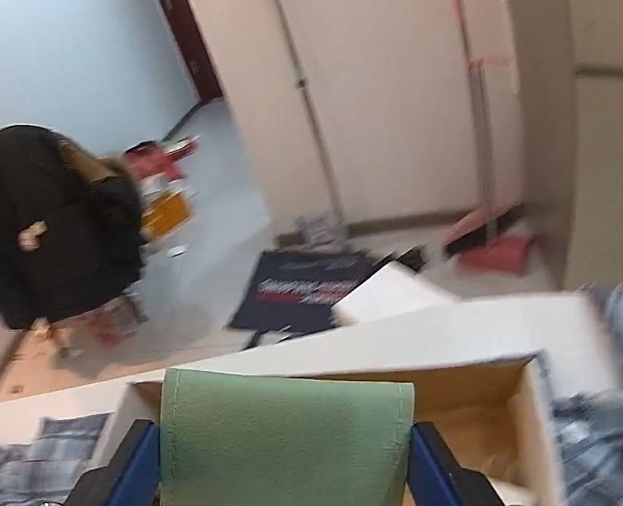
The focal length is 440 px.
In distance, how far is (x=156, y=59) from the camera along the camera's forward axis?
3.377 meters

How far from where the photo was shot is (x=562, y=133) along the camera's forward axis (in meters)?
0.941

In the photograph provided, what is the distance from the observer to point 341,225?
159.1 centimetres

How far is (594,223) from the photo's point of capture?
964 mm

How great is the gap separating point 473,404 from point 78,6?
130.58 inches

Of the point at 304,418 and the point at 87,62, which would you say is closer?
the point at 304,418

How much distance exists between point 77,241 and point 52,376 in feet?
2.261

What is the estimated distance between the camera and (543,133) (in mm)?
1103

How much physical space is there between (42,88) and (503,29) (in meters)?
2.324

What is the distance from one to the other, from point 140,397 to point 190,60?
4.203 metres

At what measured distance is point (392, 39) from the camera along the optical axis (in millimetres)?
1211

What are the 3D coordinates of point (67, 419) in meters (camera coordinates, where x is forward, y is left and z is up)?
(0.300, 0.200, -0.133)

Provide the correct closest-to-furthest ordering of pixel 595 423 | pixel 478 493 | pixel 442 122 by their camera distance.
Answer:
pixel 478 493, pixel 595 423, pixel 442 122

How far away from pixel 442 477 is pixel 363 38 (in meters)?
1.347

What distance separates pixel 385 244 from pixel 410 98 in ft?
1.742

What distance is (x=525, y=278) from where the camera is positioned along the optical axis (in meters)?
1.277

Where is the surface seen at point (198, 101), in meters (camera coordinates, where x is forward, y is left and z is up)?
(4.060, 1.080, 1.531)

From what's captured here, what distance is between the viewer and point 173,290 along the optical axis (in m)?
1.742

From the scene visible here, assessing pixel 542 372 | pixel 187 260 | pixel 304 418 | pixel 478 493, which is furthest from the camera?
pixel 187 260

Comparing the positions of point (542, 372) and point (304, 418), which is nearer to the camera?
point (304, 418)

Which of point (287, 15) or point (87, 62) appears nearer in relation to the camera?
point (287, 15)

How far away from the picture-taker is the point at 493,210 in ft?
4.159

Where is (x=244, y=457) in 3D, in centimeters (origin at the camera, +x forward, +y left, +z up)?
(10.7, 1.8, -5.5)
